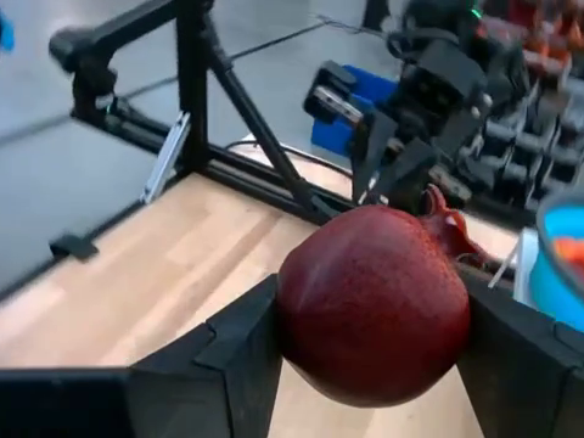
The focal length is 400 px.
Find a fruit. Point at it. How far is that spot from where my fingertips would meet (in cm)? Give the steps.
Where the fingertips would meet: pixel (362, 288), depth ≈ 10.9 cm
Fruit: pixel (372, 297), depth ≈ 7.5 cm
Ahead = object depth − fingertip depth = 7.5 − 10.9 = -3.4 cm
Right of the fingertips ≈ -0.1 cm
Down from the fingertips ≈ -0.4 cm
Straight-line distance = √(ahead² + right² + down²) = √((-3.4)² + (-0.1)² + (-0.4)²) = 3.4 cm
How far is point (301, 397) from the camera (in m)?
0.419
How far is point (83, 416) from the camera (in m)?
0.036
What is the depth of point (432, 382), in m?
0.079
